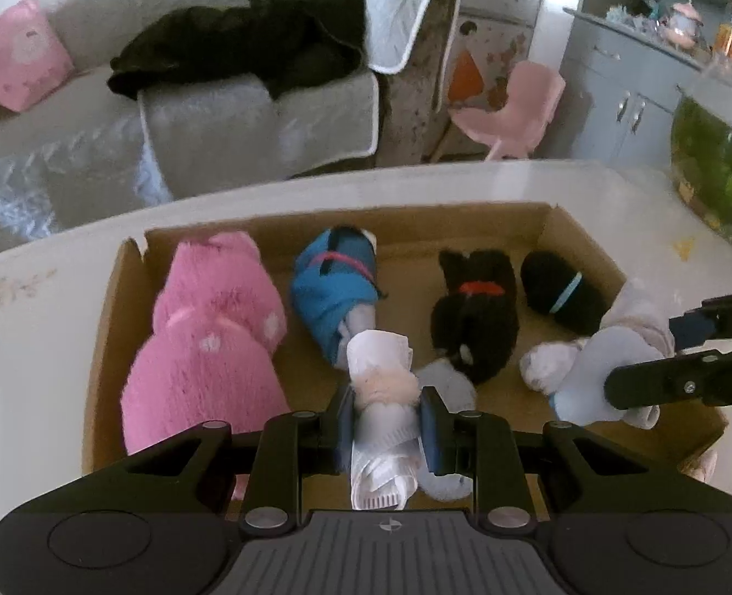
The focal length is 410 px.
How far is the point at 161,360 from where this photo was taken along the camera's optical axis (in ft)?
0.501

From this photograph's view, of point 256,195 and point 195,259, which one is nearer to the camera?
point 195,259

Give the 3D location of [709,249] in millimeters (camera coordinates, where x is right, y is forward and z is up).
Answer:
(457, 410, 68)

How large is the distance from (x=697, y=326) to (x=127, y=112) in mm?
1054

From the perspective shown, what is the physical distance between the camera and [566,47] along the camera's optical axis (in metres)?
1.127

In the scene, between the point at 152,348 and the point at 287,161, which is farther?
the point at 287,161

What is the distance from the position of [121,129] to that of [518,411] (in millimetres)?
957

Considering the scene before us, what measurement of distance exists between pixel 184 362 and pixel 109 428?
2.24 inches

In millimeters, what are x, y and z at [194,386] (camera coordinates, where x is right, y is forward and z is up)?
(-67, 149, -34)

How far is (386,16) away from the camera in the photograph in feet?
2.799

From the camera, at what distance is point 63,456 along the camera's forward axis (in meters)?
0.181

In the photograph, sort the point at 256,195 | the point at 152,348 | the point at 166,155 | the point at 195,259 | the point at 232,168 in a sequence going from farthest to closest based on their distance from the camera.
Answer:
the point at 232,168 → the point at 166,155 → the point at 256,195 → the point at 195,259 → the point at 152,348

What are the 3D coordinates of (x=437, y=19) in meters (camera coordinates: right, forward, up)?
(0.175, 0.888, 0.725)

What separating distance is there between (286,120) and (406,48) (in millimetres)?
342

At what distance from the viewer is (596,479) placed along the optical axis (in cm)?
6.5

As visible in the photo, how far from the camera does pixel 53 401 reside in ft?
0.671

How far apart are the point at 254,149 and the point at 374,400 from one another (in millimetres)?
929

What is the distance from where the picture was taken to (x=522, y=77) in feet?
3.962

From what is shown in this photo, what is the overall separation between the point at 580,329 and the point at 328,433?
22.8 cm

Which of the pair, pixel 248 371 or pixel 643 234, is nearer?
pixel 248 371

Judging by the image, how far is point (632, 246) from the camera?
14.99 inches

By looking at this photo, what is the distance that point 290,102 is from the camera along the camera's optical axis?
0.892 m

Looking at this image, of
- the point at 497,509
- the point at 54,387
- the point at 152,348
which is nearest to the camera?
the point at 497,509
